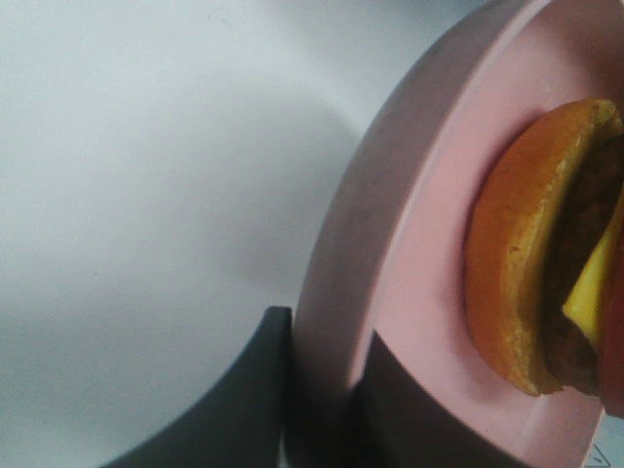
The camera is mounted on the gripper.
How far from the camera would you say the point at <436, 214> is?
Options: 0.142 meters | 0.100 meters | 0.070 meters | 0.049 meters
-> 0.142 meters
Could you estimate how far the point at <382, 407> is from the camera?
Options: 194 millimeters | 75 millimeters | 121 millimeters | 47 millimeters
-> 75 millimeters
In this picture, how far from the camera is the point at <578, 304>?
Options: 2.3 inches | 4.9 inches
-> 4.9 inches
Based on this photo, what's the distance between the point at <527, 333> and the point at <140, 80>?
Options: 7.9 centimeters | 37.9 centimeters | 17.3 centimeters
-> 17.3 centimeters
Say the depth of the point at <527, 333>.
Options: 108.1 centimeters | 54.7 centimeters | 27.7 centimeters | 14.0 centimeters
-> 14.0 centimeters
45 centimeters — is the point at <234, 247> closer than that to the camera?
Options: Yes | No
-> Yes
